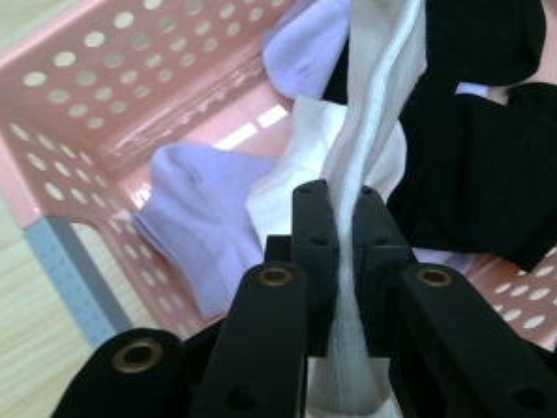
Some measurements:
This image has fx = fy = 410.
estimated 3D distance, the pink perforated basket at pixel 29,111 to pixel 494,175 (centimeters): 22.0
farther from camera (the pink perforated basket at pixel 29,111 vs pixel 244,182): pixel 244,182
depth to pixel 481,235 (centimeters): 18.7
